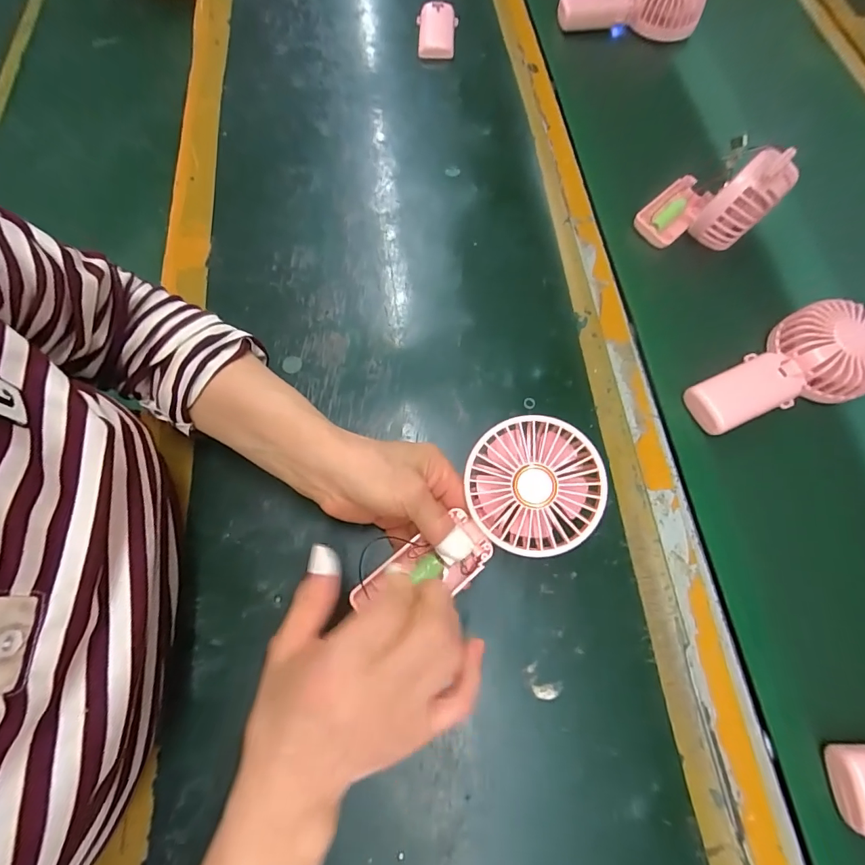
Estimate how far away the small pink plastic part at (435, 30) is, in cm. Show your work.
Endpoints: (436, 0), (436, 60)
Actual span ~ 7.4 cm
Span in the image = 60 - 0 = 60 px
Focal length ~ 430 px
Depth = focal length * actual span / span in the image = 430 * 7.4 / 60 = 53.0 cm
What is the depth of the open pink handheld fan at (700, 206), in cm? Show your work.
Endpoints: (657, 248), (779, 148)
Actual span ~ 15.3 cm
Span in the image = sqrt((779 - 657)**2 + (248 - 148)**2) = 158 px
Depth = focal length * actual span / span in the image = 430 * 15.3 / 158 = 41.6 cm
